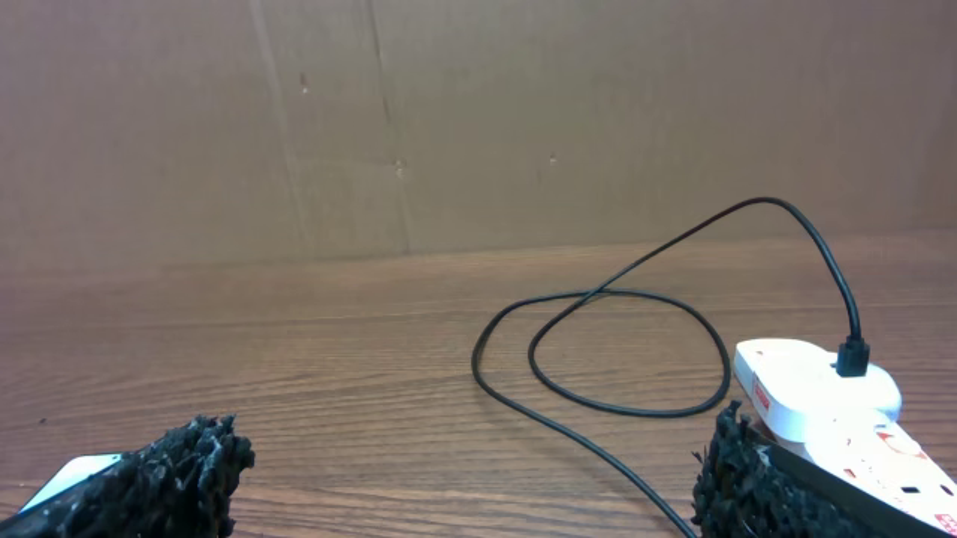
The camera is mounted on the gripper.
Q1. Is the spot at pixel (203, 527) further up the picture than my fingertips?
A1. No.

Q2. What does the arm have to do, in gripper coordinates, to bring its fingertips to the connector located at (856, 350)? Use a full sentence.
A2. You'd move 215 mm to the right, 85 mm down and 157 mm forward.

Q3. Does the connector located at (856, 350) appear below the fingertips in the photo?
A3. No.

